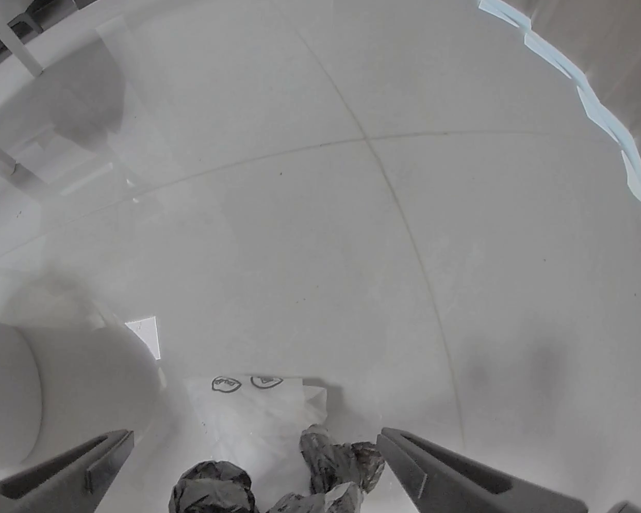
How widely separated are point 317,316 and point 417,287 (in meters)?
0.097

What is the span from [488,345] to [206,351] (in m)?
0.264

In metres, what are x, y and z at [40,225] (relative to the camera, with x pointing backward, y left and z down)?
(-0.231, 0.356, -0.059)

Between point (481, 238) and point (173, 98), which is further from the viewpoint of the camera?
point (173, 98)

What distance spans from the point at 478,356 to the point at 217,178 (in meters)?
0.313

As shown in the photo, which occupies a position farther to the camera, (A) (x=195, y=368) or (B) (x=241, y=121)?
(B) (x=241, y=121)

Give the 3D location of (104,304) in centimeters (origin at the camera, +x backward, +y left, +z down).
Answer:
(-20.8, 21.4, 4.2)

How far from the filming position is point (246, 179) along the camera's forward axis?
0.888ft

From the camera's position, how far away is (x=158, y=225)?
0.800 ft

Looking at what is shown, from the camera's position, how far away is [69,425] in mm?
157

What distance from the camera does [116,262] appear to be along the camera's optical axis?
0.738ft

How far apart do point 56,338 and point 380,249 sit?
1.156 feet

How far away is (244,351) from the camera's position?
0.690ft

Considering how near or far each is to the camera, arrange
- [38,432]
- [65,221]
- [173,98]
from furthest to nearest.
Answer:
1. [173,98]
2. [65,221]
3. [38,432]

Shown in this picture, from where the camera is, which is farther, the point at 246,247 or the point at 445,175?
the point at 445,175

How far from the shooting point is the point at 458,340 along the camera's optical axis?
0.770ft

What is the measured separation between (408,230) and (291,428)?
20.6 cm

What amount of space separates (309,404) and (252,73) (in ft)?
1.343

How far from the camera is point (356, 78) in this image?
348 mm

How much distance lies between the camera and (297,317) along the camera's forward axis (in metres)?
0.226

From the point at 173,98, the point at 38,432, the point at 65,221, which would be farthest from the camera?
the point at 173,98

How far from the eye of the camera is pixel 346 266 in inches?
9.72

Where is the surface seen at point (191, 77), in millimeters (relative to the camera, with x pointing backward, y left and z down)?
(-334, 172, -273)
